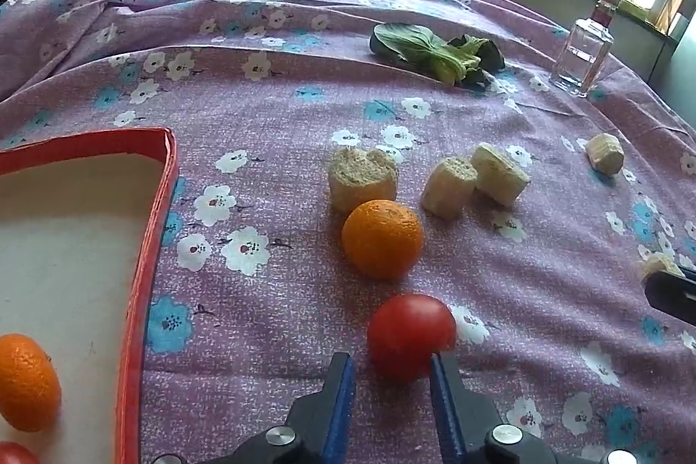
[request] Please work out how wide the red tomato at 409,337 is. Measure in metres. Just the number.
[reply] 0.032
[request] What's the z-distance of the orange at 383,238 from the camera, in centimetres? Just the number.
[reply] 15.5
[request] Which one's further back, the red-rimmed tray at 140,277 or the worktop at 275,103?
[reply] worktop
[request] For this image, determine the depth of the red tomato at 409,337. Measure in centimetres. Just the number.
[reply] 12.8
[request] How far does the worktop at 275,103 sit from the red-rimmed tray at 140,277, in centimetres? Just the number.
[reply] 17.0
